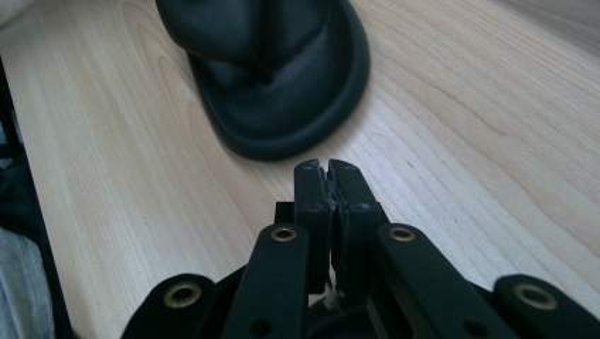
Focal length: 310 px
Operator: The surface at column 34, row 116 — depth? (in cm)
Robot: approx. 25.0cm
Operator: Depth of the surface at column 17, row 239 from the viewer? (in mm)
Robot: approx. 208mm
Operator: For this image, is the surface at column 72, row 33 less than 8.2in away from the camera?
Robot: no
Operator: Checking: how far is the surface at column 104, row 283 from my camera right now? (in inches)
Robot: approx. 7.1in
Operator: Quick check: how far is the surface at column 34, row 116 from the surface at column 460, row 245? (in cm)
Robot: approx. 32.2cm
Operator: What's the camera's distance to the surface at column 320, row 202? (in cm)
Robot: approx. 8.1cm
